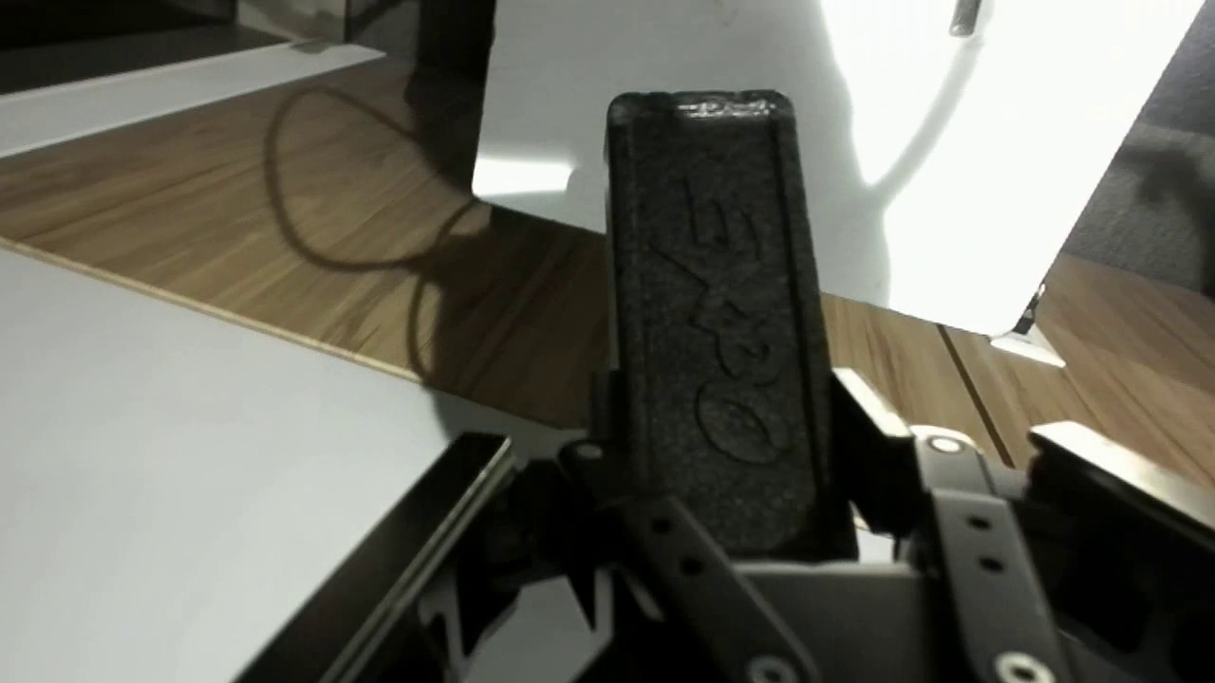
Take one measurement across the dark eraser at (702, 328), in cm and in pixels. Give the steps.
Real size: about 4.7 cm
Edges: (613, 340), (821, 313)
Size in the image = sqrt((821 - 613)^2 + (340 - 313)^2) = 210 px
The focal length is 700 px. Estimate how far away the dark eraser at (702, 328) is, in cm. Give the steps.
Depth = focal length * real size / size in the image = 700 * 4.7 / 210 = 15.7 cm
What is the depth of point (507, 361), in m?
0.567
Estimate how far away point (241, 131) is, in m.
0.851
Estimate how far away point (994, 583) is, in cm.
8.5
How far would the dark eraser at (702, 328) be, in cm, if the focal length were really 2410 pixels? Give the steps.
Depth = focal length * real size / size in the image = 2410 * 4.7 / 210 = 53.9 cm
